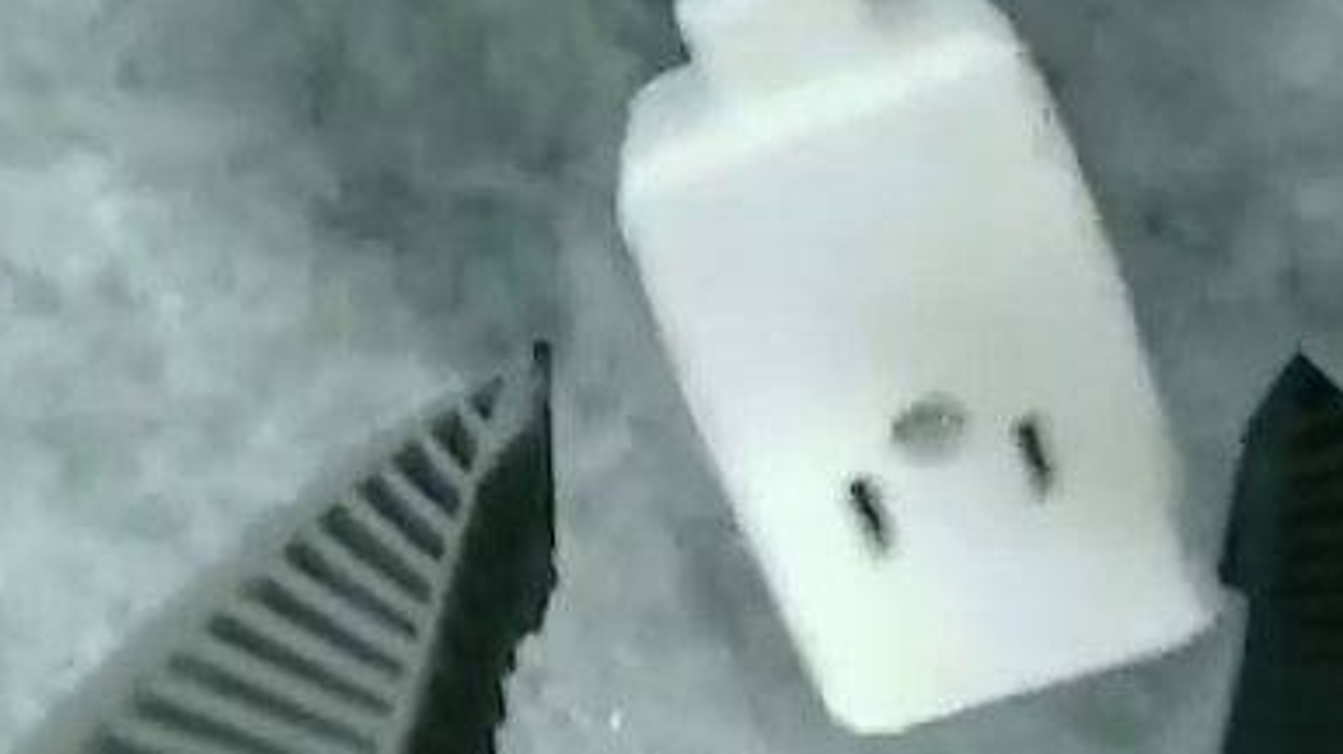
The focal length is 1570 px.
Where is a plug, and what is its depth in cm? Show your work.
Position in the image: (870, 249)
Edges: (689, 402), (1110, 244)
Size in the image = √((1110 - 689)² + (402 - 244)²) = 450 px
True size ≈ 3.1 cm
Distance = focal length · true size / size in the image = 1570 · 3.1 / 450 = 10.8 cm
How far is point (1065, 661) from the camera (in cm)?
11.5
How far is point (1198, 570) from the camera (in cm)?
11.4
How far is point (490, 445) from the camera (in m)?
0.113
